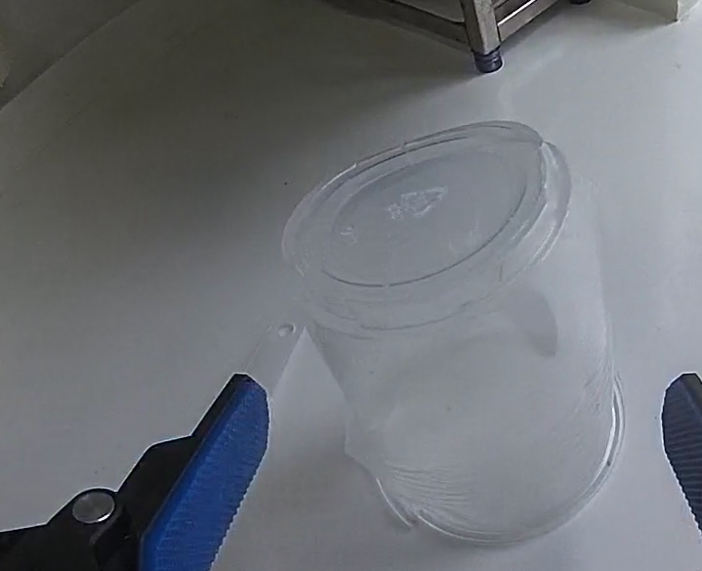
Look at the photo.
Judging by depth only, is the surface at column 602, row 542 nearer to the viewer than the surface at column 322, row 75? yes
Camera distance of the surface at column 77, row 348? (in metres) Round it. 0.24 m
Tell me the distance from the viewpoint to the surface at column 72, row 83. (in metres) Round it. 0.35 m
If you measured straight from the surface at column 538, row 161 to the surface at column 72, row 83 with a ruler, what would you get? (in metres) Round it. 0.35 m
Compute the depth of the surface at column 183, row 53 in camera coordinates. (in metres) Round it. 0.36 m
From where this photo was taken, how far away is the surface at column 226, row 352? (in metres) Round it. 0.21 m
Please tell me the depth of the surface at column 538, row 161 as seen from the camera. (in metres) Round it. 0.09 m
